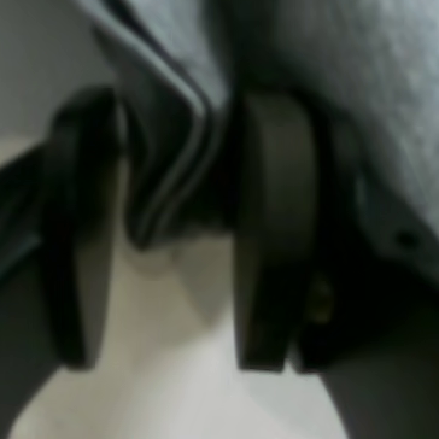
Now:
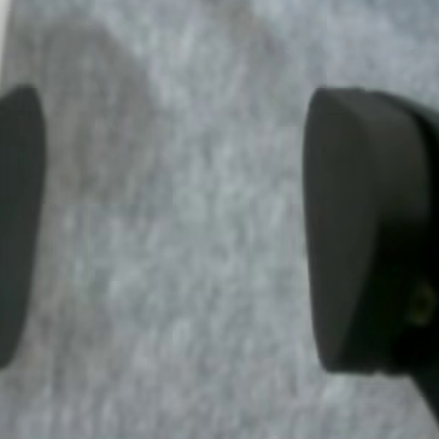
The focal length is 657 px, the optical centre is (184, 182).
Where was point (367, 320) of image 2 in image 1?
on the gripper
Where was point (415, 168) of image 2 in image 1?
on the gripper
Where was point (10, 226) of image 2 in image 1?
on the gripper
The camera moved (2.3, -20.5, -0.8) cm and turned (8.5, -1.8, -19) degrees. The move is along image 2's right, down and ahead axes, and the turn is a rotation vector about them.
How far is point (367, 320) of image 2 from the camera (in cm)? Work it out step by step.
In image 1: it moves with the camera, so can't triangulate
Depth by eye ~ 8.6 cm
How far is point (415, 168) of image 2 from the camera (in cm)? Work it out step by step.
In image 1: it moves with the camera, so can't triangulate
Depth by eye ~ 8.3 cm
